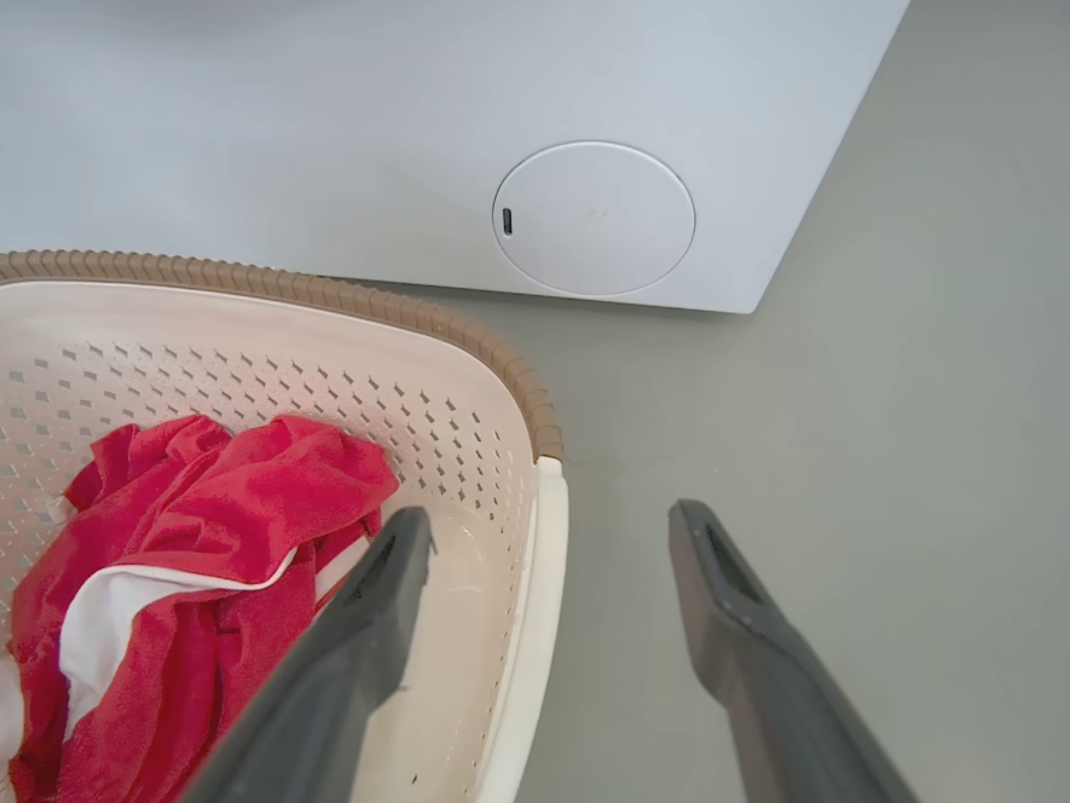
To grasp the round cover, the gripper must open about 10 cm.
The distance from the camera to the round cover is 29 cm.
